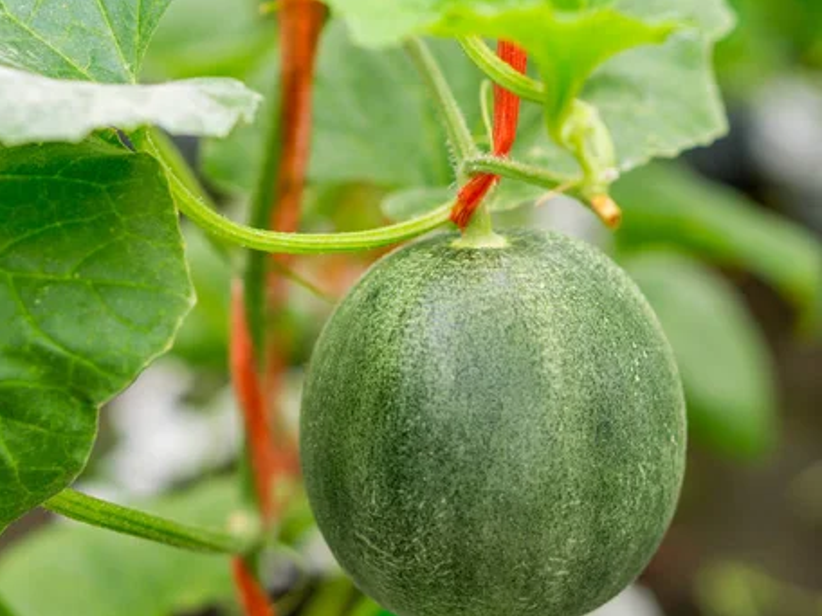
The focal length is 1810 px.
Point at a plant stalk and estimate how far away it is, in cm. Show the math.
Position in the image: (146, 525)
Edge pixels: (47, 501), (247, 550)
Span in the image = √((247 - 47)² + (550 - 501)²) = 206 px
Physical span ≈ 7.0 cm
Distance from the camera = focal length × physical span / span in the image = 1810 × 7.0 / 206 = 61.5 cm
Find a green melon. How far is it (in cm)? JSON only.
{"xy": [493, 433], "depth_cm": 55.8}
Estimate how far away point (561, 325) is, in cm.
56.6
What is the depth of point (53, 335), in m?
0.565
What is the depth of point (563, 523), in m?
0.563
